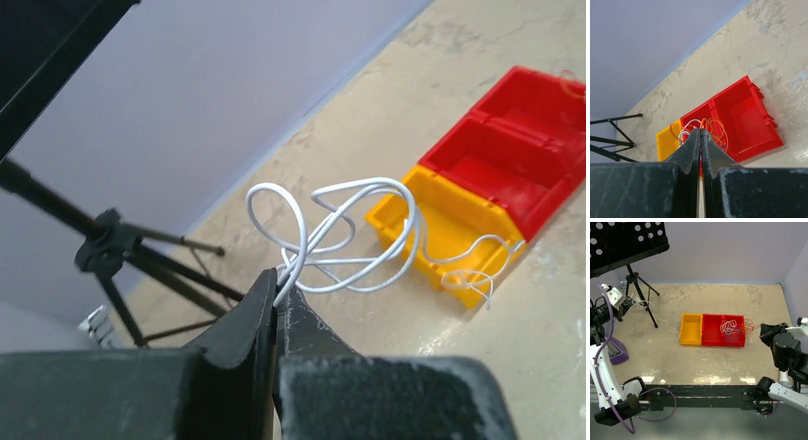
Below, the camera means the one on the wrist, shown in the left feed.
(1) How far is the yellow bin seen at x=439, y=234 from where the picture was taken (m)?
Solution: About 0.54 meters
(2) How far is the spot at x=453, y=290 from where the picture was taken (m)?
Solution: About 0.46 meters
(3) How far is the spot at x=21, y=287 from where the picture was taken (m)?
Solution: About 0.59 meters
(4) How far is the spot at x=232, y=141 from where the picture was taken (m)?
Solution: About 0.72 meters
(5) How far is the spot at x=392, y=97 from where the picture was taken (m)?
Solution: About 0.73 meters
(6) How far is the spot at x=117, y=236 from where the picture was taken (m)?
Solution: About 0.34 meters
